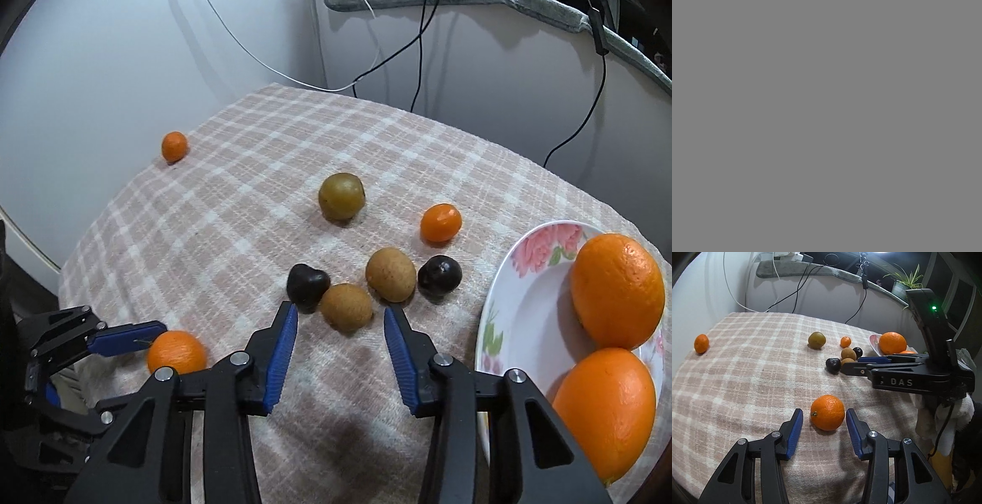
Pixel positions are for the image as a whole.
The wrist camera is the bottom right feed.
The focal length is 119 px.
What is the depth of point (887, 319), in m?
0.50
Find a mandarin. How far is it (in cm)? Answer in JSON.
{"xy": [827, 412], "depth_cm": 10.5}
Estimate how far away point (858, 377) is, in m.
0.20
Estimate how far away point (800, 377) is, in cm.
16.7
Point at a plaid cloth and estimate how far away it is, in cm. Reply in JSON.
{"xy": [749, 372], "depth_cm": 14.5}
